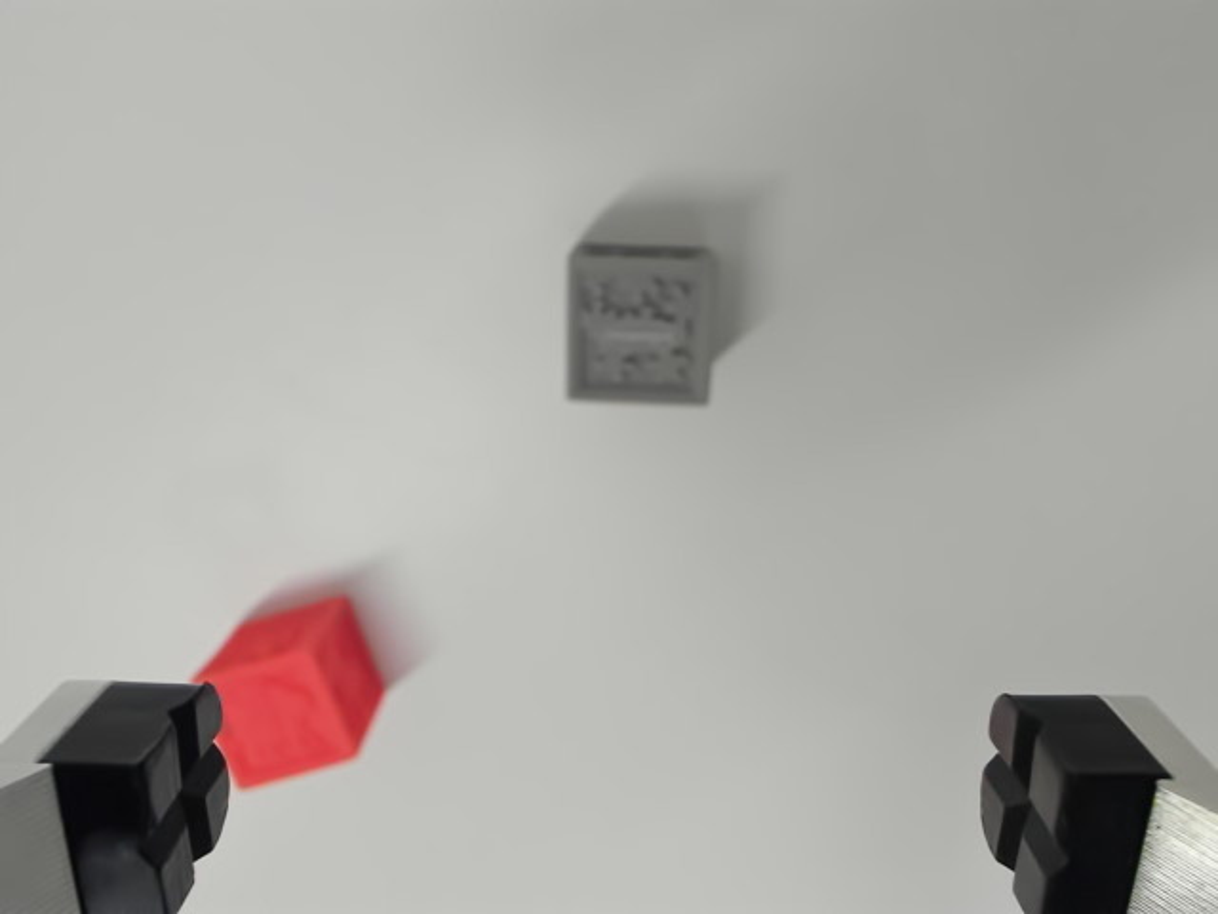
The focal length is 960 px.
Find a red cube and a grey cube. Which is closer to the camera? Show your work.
Red cube: pixel (297, 684), depth ≈ 40.5 cm
Grey cube: pixel (640, 305), depth ≈ 35.6 cm
Comparison: 35.6 < 40.5
Closer: grey cube
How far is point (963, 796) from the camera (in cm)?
47.1
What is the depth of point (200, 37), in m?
0.376
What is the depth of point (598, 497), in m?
0.429
